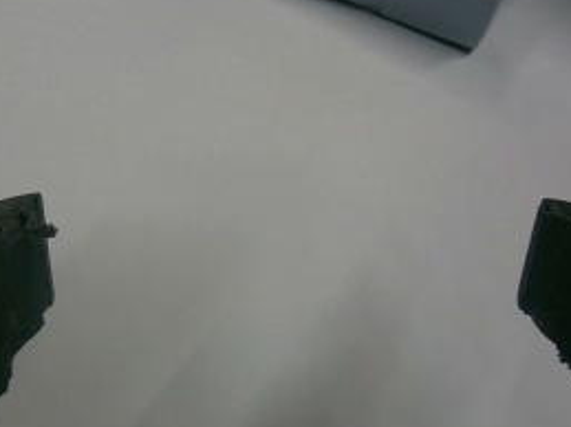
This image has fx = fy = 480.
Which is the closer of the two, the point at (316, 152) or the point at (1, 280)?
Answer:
The point at (1, 280)
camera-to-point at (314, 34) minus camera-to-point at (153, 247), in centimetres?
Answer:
Approx. 9.0 centimeters
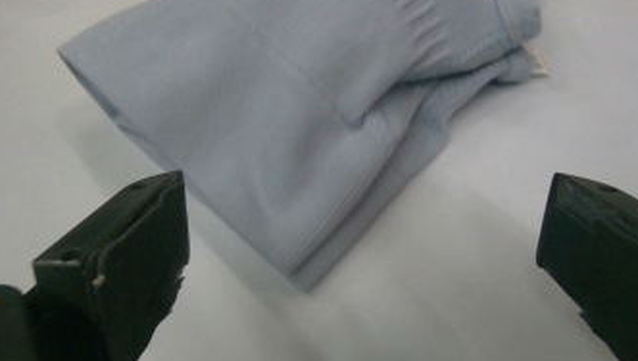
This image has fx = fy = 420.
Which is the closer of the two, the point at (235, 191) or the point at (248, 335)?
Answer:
The point at (248, 335)
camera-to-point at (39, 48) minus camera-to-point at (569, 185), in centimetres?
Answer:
Approx. 16.5 centimeters
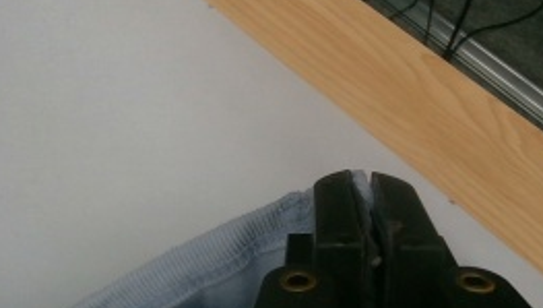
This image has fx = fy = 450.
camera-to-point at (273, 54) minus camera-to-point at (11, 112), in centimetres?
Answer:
Approx. 4.4 centimeters
